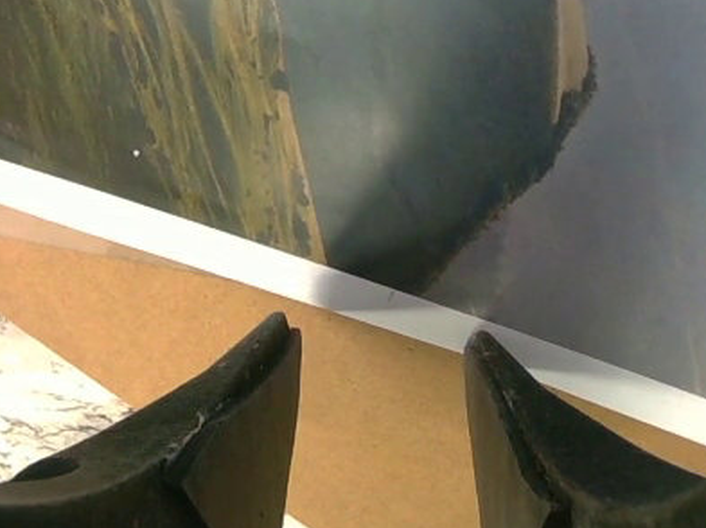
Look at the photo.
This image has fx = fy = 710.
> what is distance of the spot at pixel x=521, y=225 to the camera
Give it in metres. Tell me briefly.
About 0.128m from the camera.
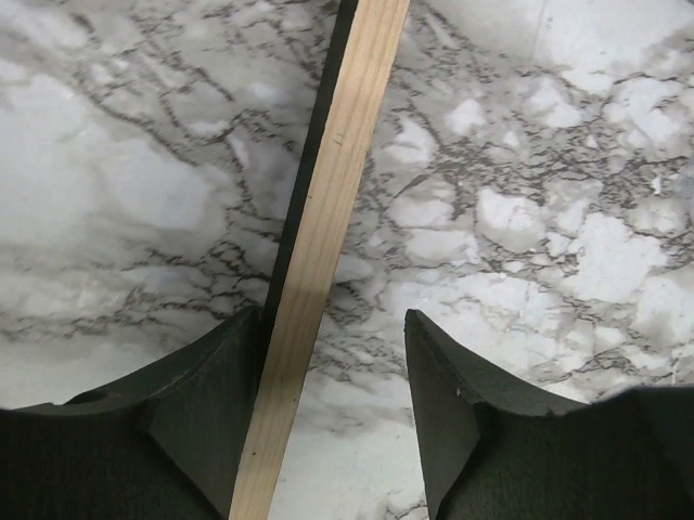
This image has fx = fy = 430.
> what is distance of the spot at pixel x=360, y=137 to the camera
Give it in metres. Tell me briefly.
About 0.127m from the camera.
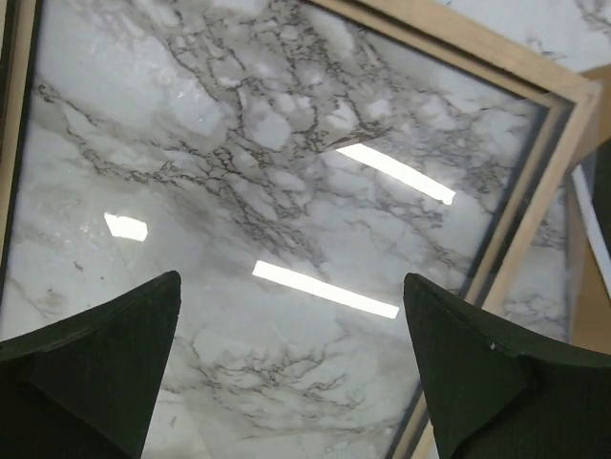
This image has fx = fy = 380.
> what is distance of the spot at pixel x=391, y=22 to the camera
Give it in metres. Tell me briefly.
About 0.209m from the camera.
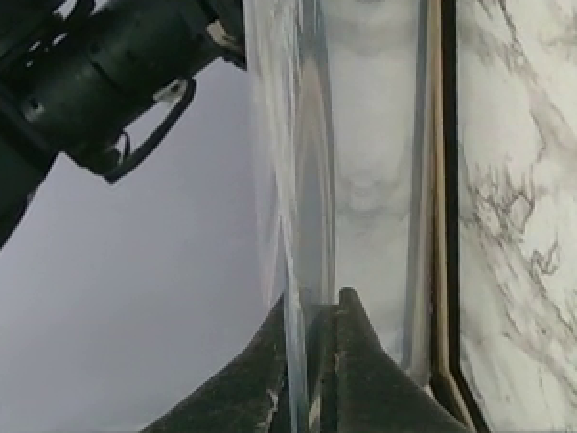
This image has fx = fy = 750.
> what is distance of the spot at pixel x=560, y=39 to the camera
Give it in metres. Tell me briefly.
About 0.237m from the camera.
